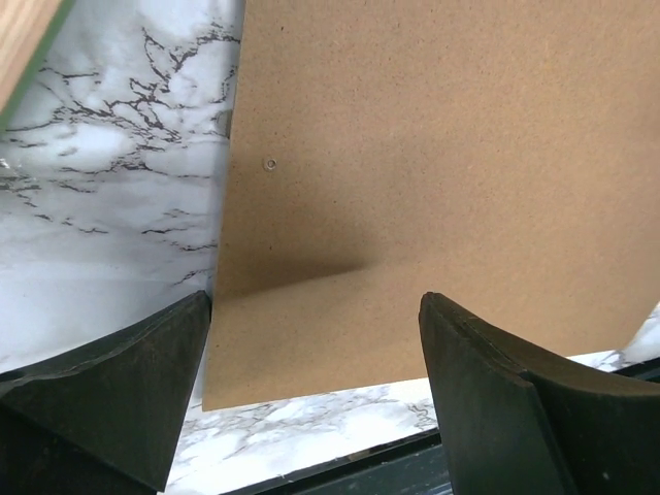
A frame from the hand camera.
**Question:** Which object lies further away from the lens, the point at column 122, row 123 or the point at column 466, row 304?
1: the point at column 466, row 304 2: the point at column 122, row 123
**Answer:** 1

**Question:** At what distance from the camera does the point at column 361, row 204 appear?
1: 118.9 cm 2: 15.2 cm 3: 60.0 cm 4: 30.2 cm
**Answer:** 2

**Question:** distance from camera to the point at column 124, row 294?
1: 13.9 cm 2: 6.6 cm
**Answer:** 1

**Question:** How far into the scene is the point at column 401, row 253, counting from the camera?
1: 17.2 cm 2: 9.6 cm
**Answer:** 1

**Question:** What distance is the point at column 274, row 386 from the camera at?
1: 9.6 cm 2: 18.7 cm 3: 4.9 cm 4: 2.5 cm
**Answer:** 2

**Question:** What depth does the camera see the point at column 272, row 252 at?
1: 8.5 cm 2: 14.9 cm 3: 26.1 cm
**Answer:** 2

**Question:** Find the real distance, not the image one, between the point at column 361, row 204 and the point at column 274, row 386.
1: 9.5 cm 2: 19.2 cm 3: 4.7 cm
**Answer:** 1

